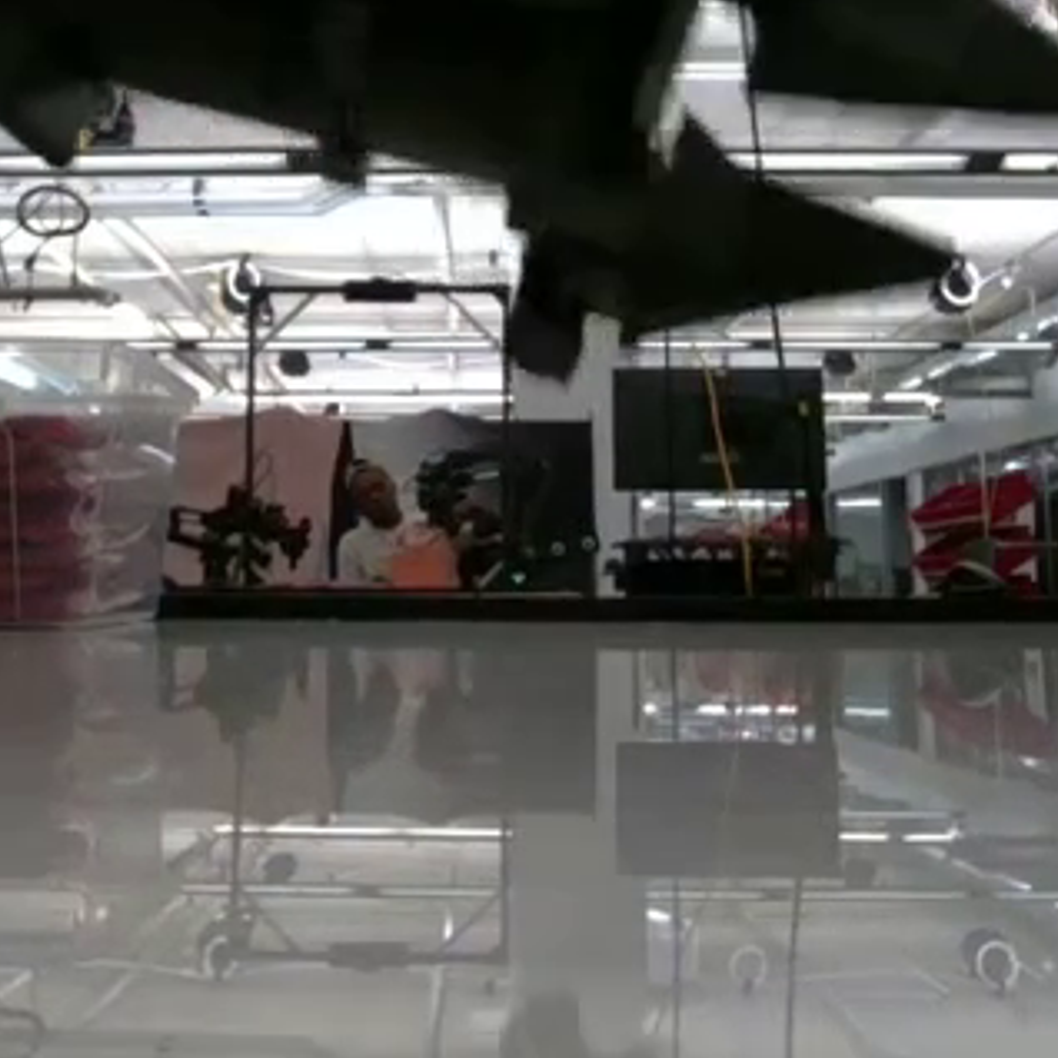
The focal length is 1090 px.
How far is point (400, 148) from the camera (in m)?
0.229
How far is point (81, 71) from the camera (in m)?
0.236
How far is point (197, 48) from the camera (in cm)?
21.7
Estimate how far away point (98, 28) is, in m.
0.218
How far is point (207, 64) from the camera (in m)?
0.220
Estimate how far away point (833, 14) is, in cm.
17.7
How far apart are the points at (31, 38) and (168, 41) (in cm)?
2.7
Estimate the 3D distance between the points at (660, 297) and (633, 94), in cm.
4.7
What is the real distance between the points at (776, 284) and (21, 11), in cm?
17.3
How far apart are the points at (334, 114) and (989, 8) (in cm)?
12.5
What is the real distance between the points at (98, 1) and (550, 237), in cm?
12.0
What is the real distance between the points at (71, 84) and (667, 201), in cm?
13.9
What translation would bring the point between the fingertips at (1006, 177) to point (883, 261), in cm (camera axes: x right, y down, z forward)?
-1.7, 1.3, 2.4
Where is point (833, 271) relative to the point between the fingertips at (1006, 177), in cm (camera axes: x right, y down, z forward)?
-2.9, 1.6, 2.3
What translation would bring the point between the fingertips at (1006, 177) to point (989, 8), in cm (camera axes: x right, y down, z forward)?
-2.1, -2.1, -3.6
